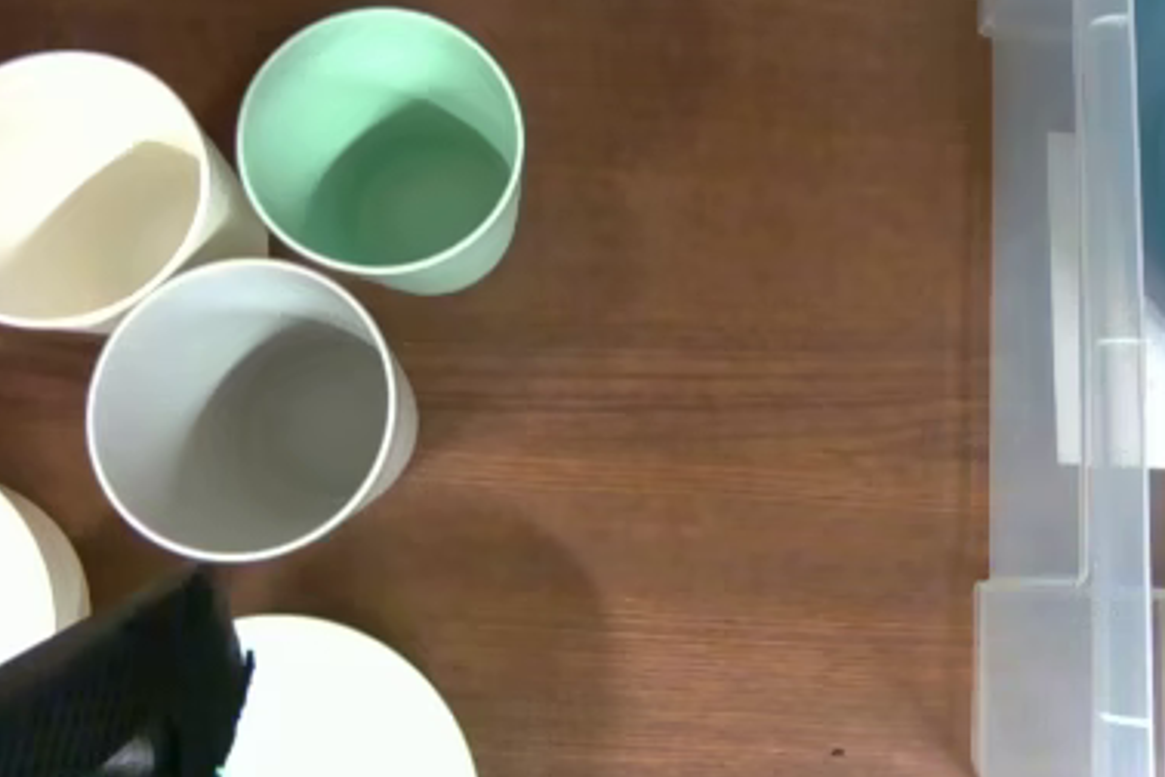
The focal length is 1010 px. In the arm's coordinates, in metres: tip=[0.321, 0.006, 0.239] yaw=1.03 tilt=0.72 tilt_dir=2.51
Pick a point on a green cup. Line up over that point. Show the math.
Green cup: pixel (377, 118)
Going straight down, the gripper lands at: (658, 551)
Error right in the image ≈ -0.098 m
Error up in the image ≈ 0.138 m
Image right, in the arm's axes = (cos(yaw), sin(yaw)) = (cos(1.03), sin(1.03)) = (0.515, 0.857)
Image up, in the arm's axes = (-sin(yaw), cos(yaw)) = (-0.857, 0.515)
Move = error right × image right + error up × image up = -0.098 × (0.515, 0.857) + 0.138 × (-0.857, 0.515) = (-0.169, -0.013) m
Target = tip + move = (0.321, 0.006) + (-0.169, -0.013) = (0.152, -0.007) m
Length of the move = √((-0.169)² + (-0.013)²) = 0.169 m
Lined up to begin with (within 0.02 m)? 0.169 ≥ 0.02, so no
